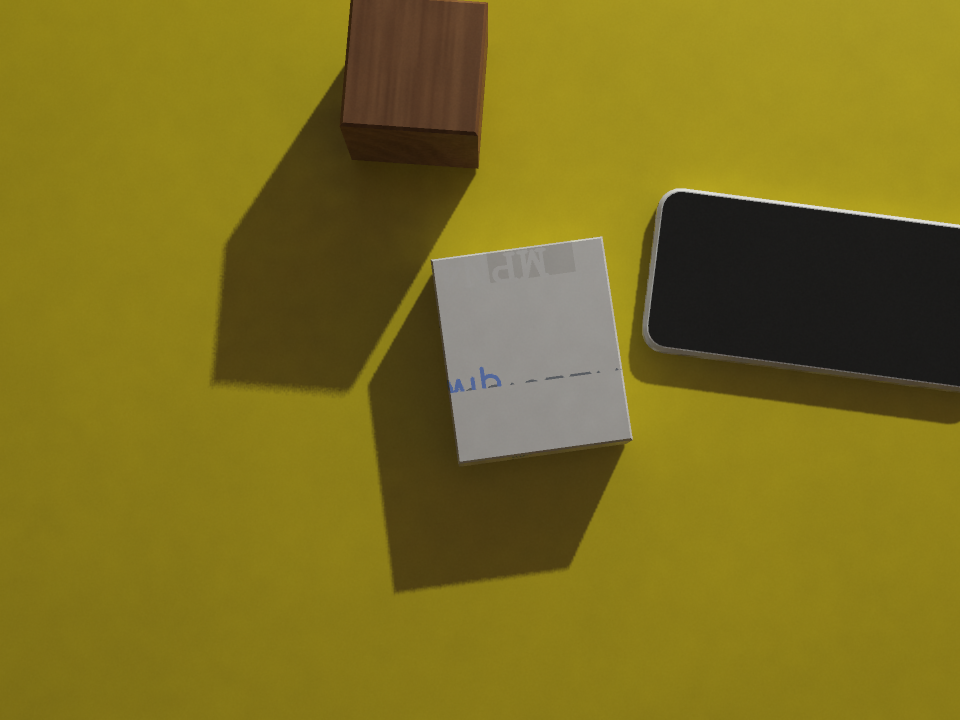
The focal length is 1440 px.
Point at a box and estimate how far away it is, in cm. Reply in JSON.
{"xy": [531, 351], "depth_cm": 58.6}
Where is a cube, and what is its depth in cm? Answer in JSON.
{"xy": [415, 81], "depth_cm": 57.1}
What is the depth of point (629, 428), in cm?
58.2
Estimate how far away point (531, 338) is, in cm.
58.6
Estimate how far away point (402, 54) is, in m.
0.573
